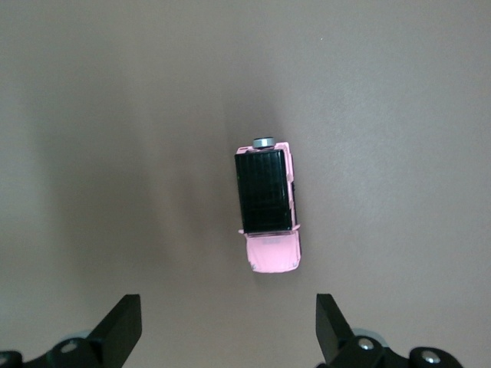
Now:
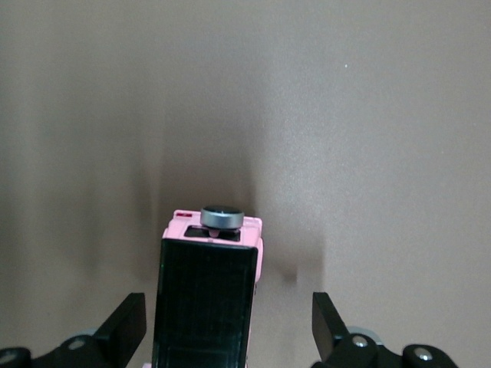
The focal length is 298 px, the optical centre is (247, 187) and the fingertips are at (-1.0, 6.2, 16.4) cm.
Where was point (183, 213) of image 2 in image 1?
[243, 148]
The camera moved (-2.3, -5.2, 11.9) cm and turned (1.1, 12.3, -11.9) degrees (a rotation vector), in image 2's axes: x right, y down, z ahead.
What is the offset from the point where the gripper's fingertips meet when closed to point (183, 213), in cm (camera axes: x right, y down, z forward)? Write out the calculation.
Match in image 1: (243, 148)
Lens distortion: small
With the camera's turn undone = (243, 148) rotated by (-1.1, -12.3, 11.9) degrees = (186, 146)
Parallax in y = 146 - 213 = -67 px
Pixels from centre = 146 - 187 = -41 px
Depth = (focal length * move down - pixels from centre * move ahead) / parallax = (298 * (-5.2) - (-41) * 11.9) / (-67) = (-1549.6 - (-487.9)) / (-67) = -1061.7 / (-67) = 15.8 cm
Right of the camera = (x - centre x) * depth / focal length = (183 - 247) * 15.8 / 298 = -3.4 cm
Down from the camera = (y - centre y) * depth / focal length = (213 - 187) * 15.8 / 298 = 1.4 cm
Offset = (right, down, depth) - fingertips = (-3.4, 1.4, 15.8) - (-1.0, 6.2, 16.4) = (-2.4, -4.8, -0.6) cm
Is that point where the fingertips would close? no
